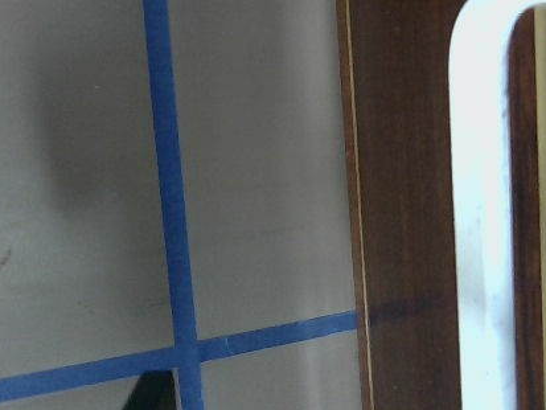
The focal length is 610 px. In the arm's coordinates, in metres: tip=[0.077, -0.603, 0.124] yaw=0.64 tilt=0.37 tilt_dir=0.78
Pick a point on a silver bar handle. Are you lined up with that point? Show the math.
Silver bar handle: at (484, 238)
Going straight down, the gripper lands at: (240, 272)
Error right in the image ≈ 0.018 m
Error up in the image ≈ 0.041 m
Image right, in the arm's axes = (cos(yaw), sin(yaw)) = (cos(0.64), sin(0.64)) = (0.802, 0.597)
Image up, in the arm's axes = (-sin(yaw), cos(yaw)) = (-0.597, 0.802)
Move = error right × image right + error up × image up = 0.018 × (0.802, 0.597) + 0.041 × (-0.597, 0.802) = (-0.010, 0.044) m
Goal = tip + move = (0.077, -0.603) + (-0.010, 0.044) = (0.067, -0.559) m
Length of the move = √((-0.010)² + 0.044²) = 0.045 m
Lined up (within 0.02 m)? 0.045 ≥ 0.02, so no
